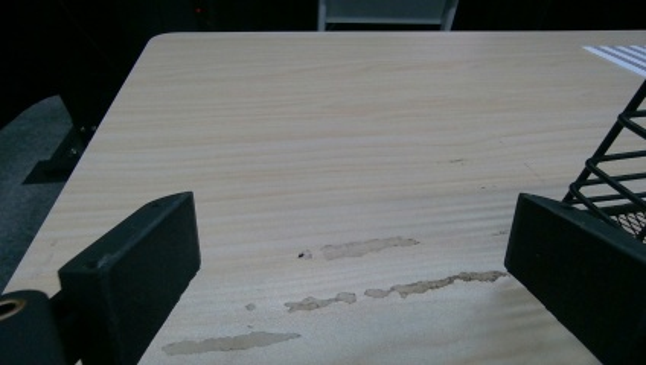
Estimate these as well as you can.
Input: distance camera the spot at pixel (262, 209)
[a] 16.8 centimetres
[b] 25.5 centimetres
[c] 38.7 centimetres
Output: [a] 16.8 centimetres
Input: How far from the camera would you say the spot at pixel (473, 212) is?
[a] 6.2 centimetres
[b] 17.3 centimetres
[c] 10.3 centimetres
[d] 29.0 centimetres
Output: [b] 17.3 centimetres
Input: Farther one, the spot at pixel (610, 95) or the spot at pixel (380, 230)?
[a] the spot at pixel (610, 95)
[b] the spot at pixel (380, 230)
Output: [a] the spot at pixel (610, 95)
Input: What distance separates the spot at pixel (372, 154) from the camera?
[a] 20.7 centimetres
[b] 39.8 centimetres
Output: [a] 20.7 centimetres
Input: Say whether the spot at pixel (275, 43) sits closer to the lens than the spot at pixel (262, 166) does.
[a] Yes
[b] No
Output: [b] No
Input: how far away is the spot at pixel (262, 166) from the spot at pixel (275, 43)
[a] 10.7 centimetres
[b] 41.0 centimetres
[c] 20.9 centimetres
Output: [c] 20.9 centimetres
